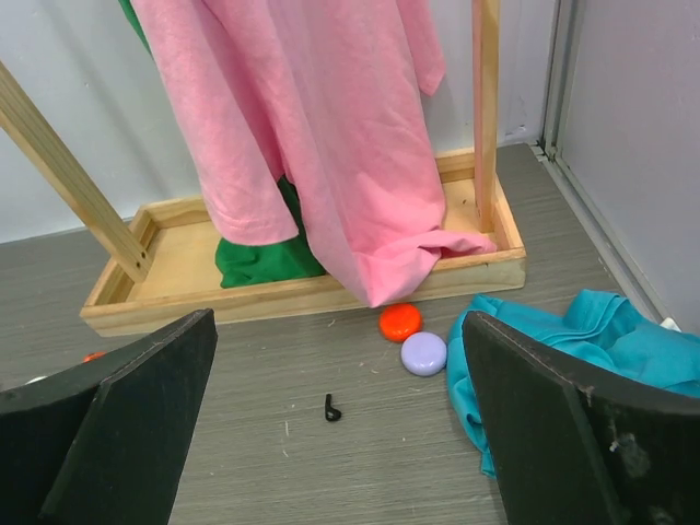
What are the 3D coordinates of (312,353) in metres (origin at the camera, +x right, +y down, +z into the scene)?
(-0.037, 0.101, 0.502)

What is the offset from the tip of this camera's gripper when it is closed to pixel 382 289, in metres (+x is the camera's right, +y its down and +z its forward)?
(0.043, 0.005, 0.308)

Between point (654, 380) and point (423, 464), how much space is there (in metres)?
0.206

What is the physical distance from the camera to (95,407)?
0.080 m

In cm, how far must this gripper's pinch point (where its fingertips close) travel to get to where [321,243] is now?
22.8

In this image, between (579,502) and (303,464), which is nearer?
(579,502)

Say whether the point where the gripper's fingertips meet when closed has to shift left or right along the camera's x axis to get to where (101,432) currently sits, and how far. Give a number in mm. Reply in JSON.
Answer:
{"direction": "left", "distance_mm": 45}

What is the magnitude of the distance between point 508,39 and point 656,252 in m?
0.364

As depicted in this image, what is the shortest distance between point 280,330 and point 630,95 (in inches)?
18.85

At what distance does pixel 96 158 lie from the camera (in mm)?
737

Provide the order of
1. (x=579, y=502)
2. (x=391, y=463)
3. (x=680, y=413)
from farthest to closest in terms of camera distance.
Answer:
1. (x=391, y=463)
2. (x=579, y=502)
3. (x=680, y=413)

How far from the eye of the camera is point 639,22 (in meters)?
0.428

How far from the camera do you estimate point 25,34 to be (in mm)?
600

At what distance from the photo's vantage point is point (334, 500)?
389mm

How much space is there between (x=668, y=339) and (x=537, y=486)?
37.5cm

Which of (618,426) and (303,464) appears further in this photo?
(303,464)

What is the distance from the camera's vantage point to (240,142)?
282mm

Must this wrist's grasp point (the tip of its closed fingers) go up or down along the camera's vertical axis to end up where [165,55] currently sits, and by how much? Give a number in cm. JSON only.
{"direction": "up", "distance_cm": 14.3}

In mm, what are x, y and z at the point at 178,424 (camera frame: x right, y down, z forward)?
(-46, 44, 119)

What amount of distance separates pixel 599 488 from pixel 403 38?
476 millimetres

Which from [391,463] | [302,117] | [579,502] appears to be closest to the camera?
[579,502]

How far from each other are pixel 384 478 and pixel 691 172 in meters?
0.398

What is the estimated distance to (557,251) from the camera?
53.0cm

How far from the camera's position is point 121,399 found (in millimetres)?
89

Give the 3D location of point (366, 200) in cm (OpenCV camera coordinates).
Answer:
(2.7, -7.8, 50.2)

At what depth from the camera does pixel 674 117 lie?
399 mm

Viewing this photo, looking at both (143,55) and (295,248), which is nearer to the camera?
(295,248)
